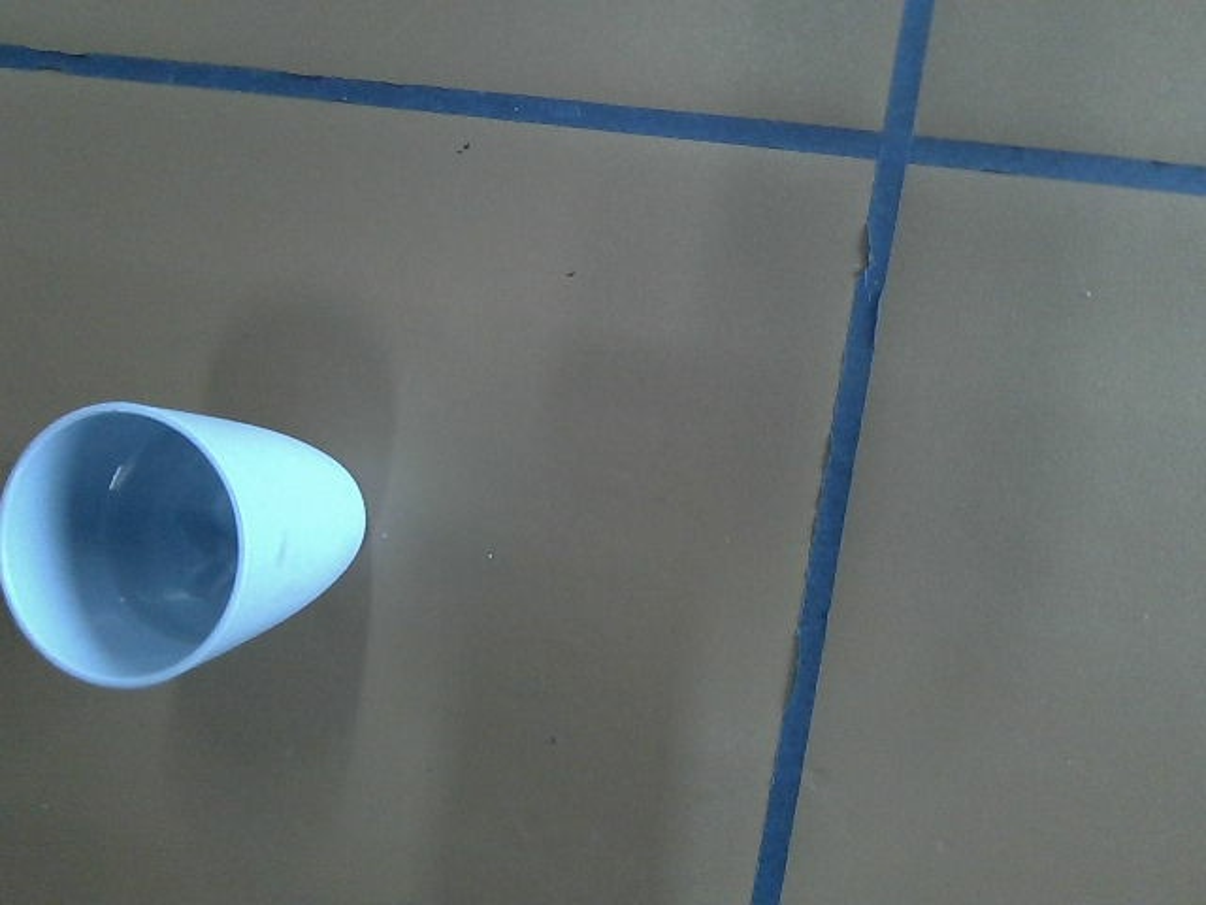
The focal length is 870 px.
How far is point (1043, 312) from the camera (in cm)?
30.2
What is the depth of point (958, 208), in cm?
30.6
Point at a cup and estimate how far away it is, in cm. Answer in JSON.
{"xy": [164, 532], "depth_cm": 30.9}
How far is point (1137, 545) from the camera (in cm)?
29.8
